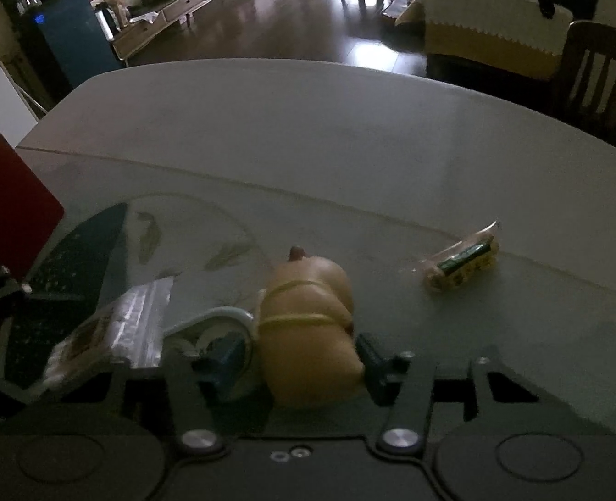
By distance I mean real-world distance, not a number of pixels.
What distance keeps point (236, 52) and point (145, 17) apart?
2.638 ft

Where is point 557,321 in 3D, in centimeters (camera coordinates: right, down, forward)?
(13.8, 3.8, 14.5)

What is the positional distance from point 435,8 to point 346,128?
136.6 cm

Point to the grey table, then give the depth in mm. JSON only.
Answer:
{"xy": [354, 153], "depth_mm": 227}

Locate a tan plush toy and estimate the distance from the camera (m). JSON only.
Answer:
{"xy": [308, 337], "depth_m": 0.118}

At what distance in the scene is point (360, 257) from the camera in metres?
0.18

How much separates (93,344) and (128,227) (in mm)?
103

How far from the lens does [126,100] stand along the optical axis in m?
0.35

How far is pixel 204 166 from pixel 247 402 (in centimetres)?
17.7

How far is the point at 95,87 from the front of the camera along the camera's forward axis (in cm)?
40.2

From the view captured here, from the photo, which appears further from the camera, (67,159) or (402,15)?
(402,15)

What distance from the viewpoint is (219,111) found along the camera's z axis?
28.6 centimetres

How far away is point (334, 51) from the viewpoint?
1693 millimetres

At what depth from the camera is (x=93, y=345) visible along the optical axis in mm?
155

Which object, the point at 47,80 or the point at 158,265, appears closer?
the point at 158,265

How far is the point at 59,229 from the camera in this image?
0.25 meters

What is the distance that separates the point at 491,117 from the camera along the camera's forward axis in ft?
0.76

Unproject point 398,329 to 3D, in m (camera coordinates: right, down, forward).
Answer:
(0.046, 0.039, 0.161)

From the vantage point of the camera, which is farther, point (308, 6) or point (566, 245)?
point (308, 6)
